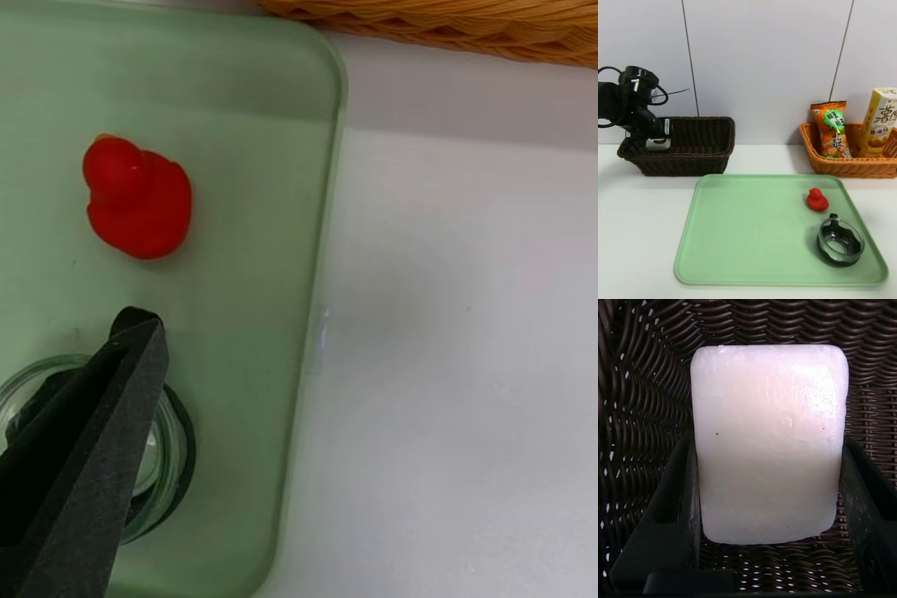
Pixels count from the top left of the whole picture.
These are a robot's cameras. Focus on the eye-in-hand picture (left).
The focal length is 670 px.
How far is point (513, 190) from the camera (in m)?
0.306
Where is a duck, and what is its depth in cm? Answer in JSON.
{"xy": [138, 198], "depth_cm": 27.8}
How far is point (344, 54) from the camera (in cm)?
31.6
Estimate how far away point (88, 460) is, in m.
0.084
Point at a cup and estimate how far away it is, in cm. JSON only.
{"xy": [172, 443], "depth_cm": 25.4}
